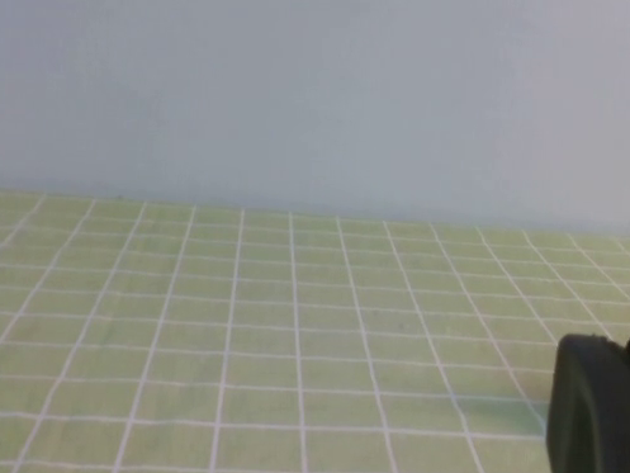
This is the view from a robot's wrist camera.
Tell me how far into the scene the surface at (x=64, y=255) sits, measured from the camera. I need it in centimetres.
Answer:
About 66.1 centimetres
From the camera, how far is the surface at (x=429, y=70)? I need it in centimetres.
Answer:
About 71.9 centimetres
distance from camera to the surface at (x=308, y=5)? I need it in centimetres.
Answer:
About 69.3 centimetres
So which is further, the surface at (x=164, y=28) or the surface at (x=610, y=415)?
Answer:
The surface at (x=164, y=28)
Camera-wise, the surface at (x=366, y=165) or the surface at (x=199, y=318), which is closer?
Answer:
The surface at (x=199, y=318)
